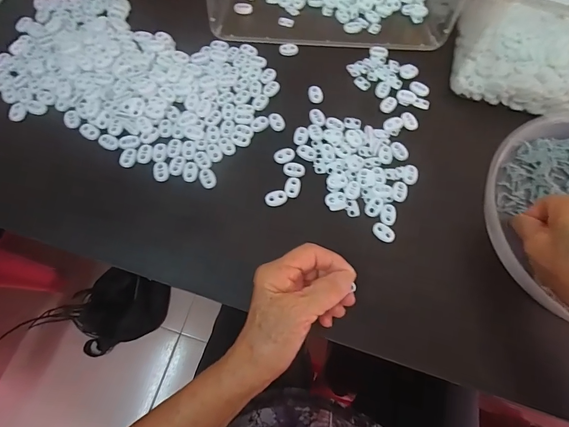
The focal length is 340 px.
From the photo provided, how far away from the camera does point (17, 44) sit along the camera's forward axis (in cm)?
39.8

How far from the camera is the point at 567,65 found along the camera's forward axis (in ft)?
1.24

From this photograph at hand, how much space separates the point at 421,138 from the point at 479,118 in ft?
0.28

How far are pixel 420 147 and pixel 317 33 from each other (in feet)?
0.66

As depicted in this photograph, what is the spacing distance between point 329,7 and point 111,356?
3.495 ft

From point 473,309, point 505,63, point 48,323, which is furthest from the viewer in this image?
point 48,323

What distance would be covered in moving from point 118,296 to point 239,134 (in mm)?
802

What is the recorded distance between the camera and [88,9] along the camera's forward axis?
430 mm

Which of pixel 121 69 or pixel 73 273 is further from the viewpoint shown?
pixel 73 273

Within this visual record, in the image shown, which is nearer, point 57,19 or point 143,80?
point 143,80

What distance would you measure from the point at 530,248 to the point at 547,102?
0.20 meters

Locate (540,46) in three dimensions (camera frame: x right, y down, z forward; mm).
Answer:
(294, -193, 391)

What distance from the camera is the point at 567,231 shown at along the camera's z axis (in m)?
0.28

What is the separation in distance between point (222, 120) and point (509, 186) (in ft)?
1.08

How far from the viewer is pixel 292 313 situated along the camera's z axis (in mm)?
254

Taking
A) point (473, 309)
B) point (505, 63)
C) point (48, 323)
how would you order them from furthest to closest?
point (48, 323)
point (505, 63)
point (473, 309)

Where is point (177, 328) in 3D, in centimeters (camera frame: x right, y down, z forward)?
(-32.8, 34.9, 104.5)

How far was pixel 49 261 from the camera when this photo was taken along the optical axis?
97.3cm

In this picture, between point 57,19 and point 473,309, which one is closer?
point 473,309

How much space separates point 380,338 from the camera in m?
0.37

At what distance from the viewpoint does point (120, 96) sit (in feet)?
1.25

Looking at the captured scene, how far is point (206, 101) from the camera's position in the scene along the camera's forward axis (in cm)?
38.8

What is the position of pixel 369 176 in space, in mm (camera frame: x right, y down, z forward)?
(92, -42, 372)
